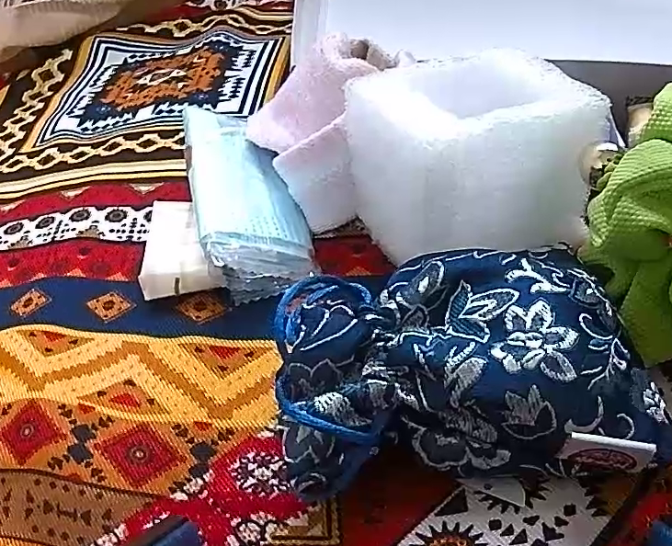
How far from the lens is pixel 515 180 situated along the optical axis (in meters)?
0.175

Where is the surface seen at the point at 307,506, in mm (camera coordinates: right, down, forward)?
(-7, 54, 154)

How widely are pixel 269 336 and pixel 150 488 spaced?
0.056m

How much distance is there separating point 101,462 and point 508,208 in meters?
0.126

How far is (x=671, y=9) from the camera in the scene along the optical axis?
0.385 meters

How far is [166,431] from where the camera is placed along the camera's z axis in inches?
6.86

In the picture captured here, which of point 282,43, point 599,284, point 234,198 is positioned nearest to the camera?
point 599,284

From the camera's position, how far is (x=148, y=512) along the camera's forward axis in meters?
0.157

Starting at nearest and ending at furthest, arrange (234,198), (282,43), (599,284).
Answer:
(599,284) < (234,198) < (282,43)

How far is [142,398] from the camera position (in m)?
0.183

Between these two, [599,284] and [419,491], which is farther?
[599,284]

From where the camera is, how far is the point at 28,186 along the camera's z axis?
281 mm

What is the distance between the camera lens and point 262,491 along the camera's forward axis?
15.8cm

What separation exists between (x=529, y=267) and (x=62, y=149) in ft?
0.761

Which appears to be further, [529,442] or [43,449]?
[43,449]

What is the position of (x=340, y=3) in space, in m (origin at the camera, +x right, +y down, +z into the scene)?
(-0.001, -0.167, 0.404)

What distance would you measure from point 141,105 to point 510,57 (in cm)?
19.2

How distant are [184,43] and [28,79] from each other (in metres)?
0.091

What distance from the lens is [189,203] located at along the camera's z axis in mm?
233

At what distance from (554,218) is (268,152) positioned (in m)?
0.102

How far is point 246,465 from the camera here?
0.537ft

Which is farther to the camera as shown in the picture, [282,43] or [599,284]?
[282,43]

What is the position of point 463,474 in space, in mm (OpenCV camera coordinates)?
(29, 46, 151)
